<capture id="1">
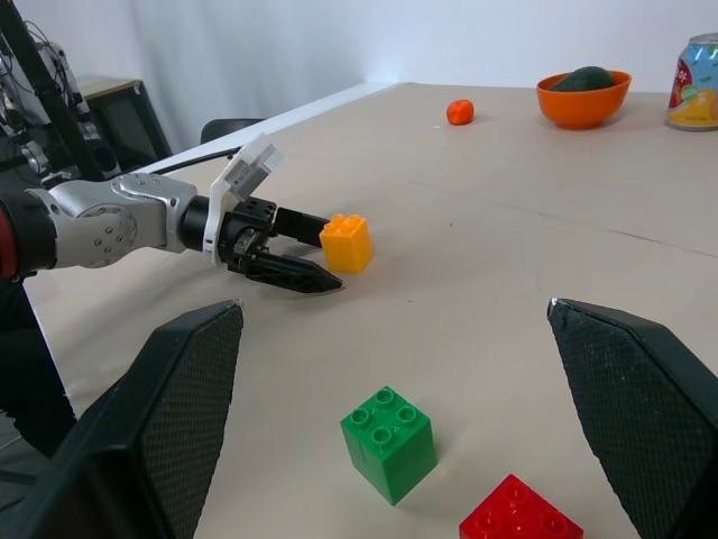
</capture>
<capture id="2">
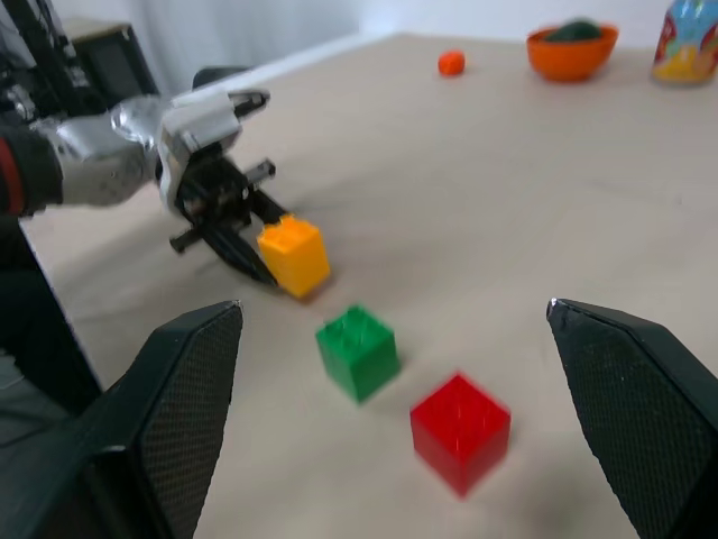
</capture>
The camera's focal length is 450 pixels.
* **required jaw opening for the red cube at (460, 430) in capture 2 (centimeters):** 4.1
